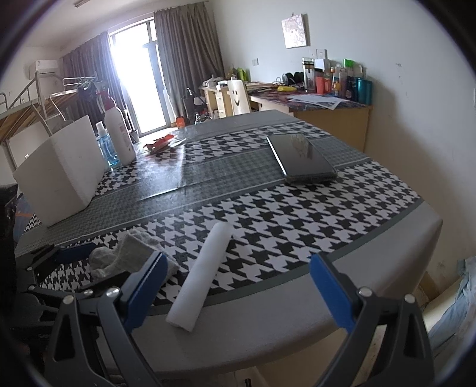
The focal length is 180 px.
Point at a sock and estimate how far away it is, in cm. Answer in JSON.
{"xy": [125, 253], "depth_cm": 15.1}
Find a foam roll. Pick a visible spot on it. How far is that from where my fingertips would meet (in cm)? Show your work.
Where the fingertips would meet: at (239, 253), depth ≈ 12.9 cm
Foam roll: at (205, 268), depth ≈ 13.8 cm
Ahead = object depth - fingertip depth = 13.8 - 12.9 = 0.9 cm
Right of the fingertips ≈ -2.7 cm
Down from the fingertips ≈ 1.5 cm
Distance = √(ahead² + right² + down²) = √(0.9² + (-2.7)² + 1.5²) = 3.2 cm
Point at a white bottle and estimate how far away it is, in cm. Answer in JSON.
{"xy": [119, 134], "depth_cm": 32.7}
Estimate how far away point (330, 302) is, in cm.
7.4
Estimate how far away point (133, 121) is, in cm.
300.7
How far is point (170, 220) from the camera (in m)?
0.198
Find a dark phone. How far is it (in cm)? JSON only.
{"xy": [300, 158], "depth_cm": 24.3}
